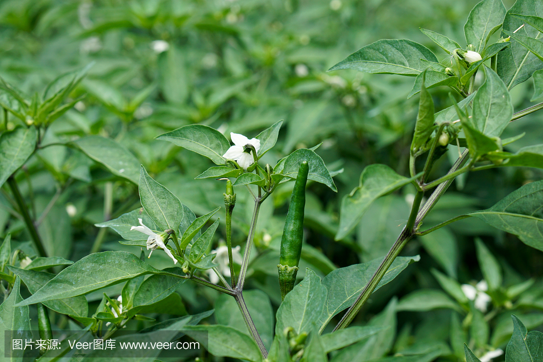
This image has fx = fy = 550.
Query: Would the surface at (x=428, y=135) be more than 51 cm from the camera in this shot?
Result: No
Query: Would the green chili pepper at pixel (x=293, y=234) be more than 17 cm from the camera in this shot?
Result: Yes
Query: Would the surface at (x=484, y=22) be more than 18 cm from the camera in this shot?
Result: Yes
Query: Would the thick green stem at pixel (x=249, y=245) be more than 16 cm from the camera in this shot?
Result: Yes
